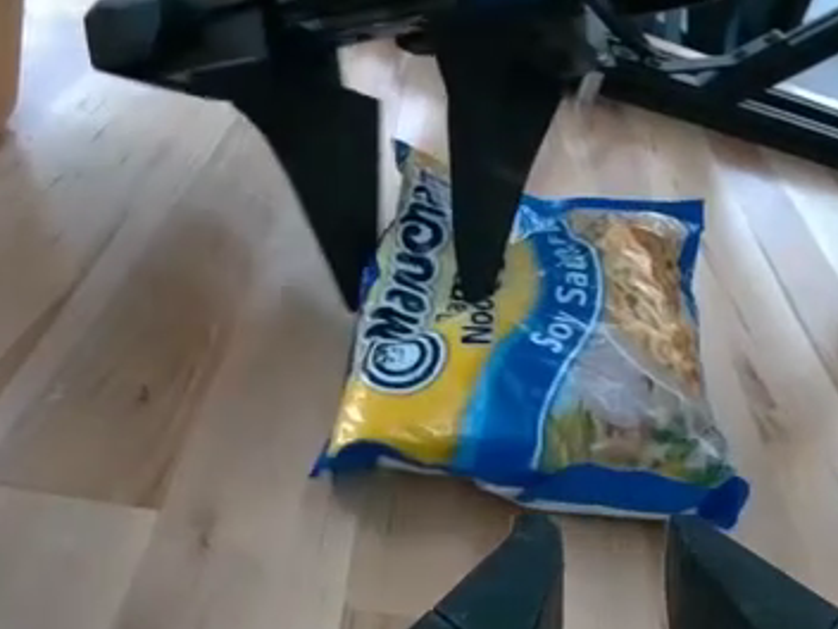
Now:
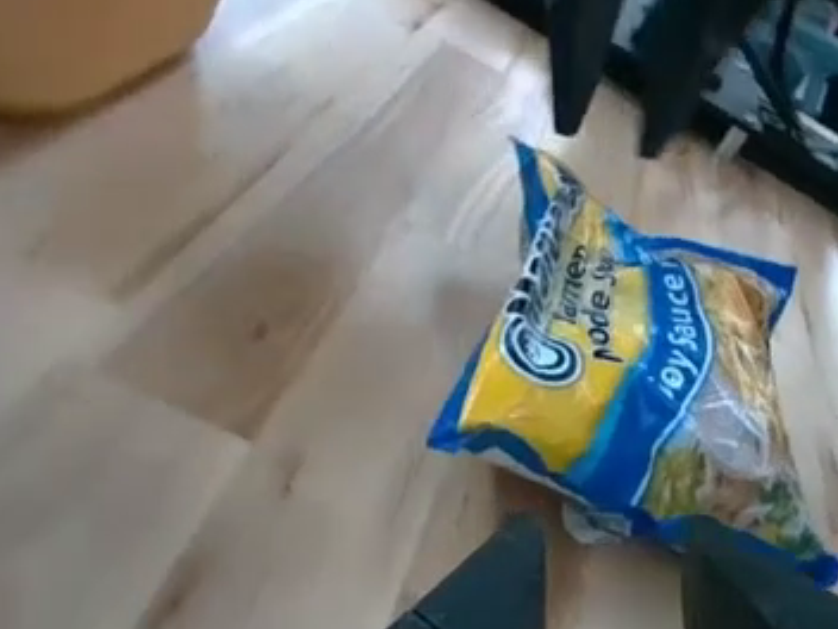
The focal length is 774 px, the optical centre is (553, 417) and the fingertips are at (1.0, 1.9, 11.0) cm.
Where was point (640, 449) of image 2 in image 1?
[524, 420]
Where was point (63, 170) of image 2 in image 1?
out of view
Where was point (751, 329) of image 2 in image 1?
[652, 271]
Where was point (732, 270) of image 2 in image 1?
[624, 216]
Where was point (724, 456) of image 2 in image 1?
[611, 406]
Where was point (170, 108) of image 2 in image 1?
out of view
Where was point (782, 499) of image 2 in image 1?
[679, 434]
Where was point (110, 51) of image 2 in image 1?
out of view
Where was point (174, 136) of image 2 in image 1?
[7, 225]
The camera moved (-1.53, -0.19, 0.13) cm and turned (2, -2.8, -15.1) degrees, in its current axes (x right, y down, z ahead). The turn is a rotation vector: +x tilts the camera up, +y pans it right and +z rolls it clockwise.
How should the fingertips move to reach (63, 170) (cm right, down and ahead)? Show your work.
In image 1: out of view, so can't triangulate
Estimated depth ~ 20.6 cm
Right of the camera ~ -13.2 cm
Down from the camera ~ -6.7 cm
Offset = (right, down, depth) - fingertips = (-13.2, -6.7, 20.6) - (1.0, 1.9, 11.0) = (-14.2, -8.6, 9.6) cm
Would the fingertips close on that exact spot? no
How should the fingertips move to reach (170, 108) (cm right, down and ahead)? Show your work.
In image 1: out of view, so can't triangulate
Estimated depth ~ 24.5 cm
Right of the camera ~ -12.3 cm
Down from the camera ~ -9.9 cm
Offset = (right, down, depth) - fingertips = (-12.3, -9.9, 24.5) - (1.0, 1.9, 11.0) = (-13.3, -11.8, 13.5) cm
Would the fingertips close on that exact spot? no
